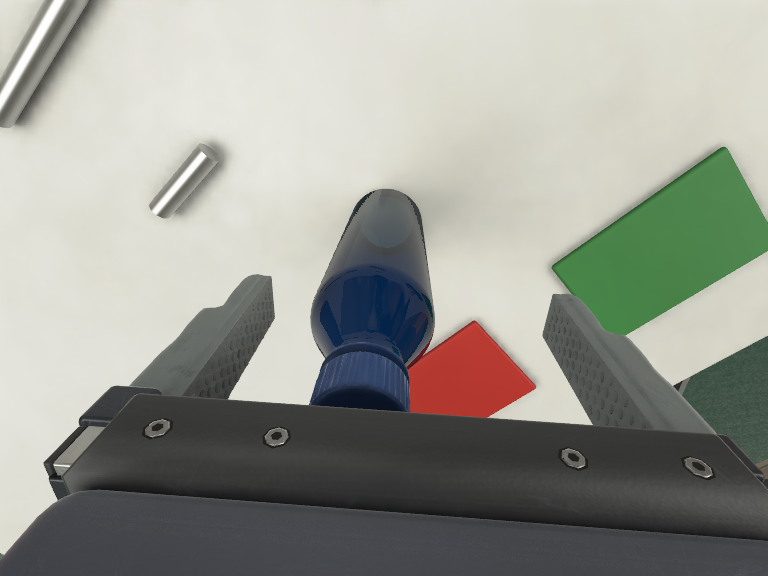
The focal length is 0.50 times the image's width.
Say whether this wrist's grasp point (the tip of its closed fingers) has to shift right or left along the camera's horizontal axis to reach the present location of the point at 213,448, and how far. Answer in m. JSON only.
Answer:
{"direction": "left", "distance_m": 0.038}

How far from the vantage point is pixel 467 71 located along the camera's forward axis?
0.251 metres

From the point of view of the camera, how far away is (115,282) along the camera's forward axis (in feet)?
1.077

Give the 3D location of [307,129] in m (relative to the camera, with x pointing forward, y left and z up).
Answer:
(0.270, 0.052, 0.107)

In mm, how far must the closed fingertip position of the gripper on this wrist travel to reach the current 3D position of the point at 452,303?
165

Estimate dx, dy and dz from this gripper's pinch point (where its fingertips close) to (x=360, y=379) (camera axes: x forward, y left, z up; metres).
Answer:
(-0.053, 0.017, -0.018)

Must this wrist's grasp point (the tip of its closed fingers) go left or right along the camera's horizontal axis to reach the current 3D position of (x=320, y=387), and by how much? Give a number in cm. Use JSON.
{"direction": "left", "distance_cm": 2.8}

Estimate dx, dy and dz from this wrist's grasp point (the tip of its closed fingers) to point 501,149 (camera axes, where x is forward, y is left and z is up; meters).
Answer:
(0.107, -0.069, 0.101)

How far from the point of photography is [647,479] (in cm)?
6.5

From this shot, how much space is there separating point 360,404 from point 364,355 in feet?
0.051

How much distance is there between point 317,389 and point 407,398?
2.6 cm

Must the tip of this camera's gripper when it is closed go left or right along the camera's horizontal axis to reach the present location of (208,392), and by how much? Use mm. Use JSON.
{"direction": "left", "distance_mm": 58}

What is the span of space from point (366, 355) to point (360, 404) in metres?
0.016

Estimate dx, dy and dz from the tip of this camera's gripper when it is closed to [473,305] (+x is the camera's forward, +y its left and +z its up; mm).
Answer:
(159, -62, -7)

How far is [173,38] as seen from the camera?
25.0cm

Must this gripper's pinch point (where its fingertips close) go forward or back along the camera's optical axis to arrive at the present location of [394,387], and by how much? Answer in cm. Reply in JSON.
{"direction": "back", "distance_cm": 5.0}

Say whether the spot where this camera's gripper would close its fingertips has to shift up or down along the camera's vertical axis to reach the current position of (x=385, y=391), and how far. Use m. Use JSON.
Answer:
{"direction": "down", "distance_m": 0.021}

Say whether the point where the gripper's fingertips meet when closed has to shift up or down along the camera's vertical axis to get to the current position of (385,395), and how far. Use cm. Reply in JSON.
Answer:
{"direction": "down", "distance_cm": 2.2}

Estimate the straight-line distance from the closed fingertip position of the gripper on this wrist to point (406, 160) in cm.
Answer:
14.7

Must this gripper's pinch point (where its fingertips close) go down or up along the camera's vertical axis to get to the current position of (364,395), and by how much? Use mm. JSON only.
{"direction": "down", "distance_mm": 22}
